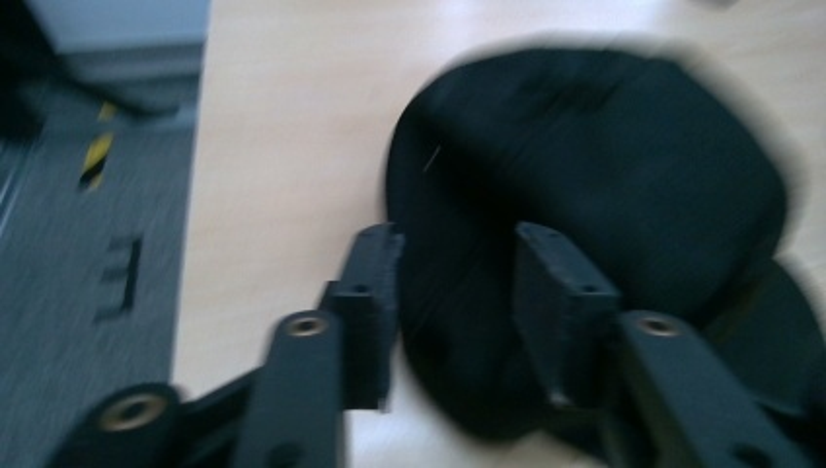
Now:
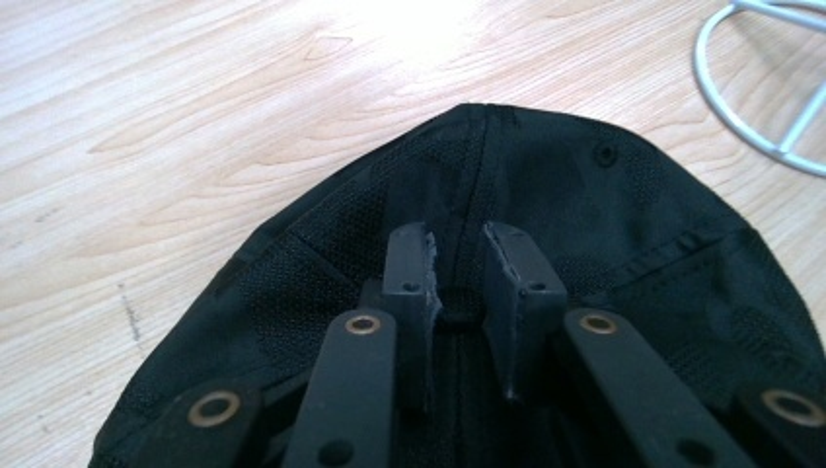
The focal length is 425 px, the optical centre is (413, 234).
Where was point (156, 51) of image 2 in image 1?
[448, 38]
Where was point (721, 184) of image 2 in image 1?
out of view
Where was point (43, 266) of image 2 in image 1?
[369, 115]
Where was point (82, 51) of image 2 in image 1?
[404, 29]
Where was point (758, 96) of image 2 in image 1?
out of view
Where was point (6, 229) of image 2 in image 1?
[351, 94]
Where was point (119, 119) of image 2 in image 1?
[422, 63]
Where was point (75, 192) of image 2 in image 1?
[391, 88]
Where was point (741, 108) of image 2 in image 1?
out of view
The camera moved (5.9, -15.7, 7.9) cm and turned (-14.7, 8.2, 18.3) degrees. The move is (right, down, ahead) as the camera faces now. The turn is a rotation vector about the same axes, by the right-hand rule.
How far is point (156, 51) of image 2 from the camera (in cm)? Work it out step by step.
In image 1: (448, 38)
Lens distortion: small
Without the rotation = (448, 38) rotated by (14.7, -8.2, -18.3) degrees = (294, -108)
Parallax in y = -108 - 51 = -159 px
Pixels from centre = -108 - 234 = -342 px
Depth = (focal length * move down - pixels from centre * move ahead) / parallax = (425 * (-15.7) - (-342) * 7.9) / (-159) = (-6672.5 - (-2701.8)) / (-159) = -3970.7 / (-159) = 25.0 cm
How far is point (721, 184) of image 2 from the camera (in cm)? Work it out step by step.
In image 1: out of view, so can't triangulate
Depth ~ 22.1 cm
